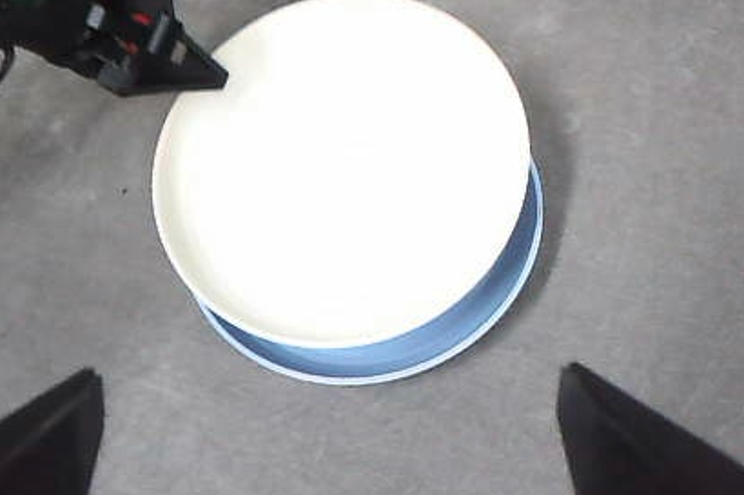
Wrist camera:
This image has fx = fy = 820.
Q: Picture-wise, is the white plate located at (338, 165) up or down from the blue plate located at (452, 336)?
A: Up
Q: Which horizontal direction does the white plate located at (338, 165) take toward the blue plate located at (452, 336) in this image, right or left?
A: Right
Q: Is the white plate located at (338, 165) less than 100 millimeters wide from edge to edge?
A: No
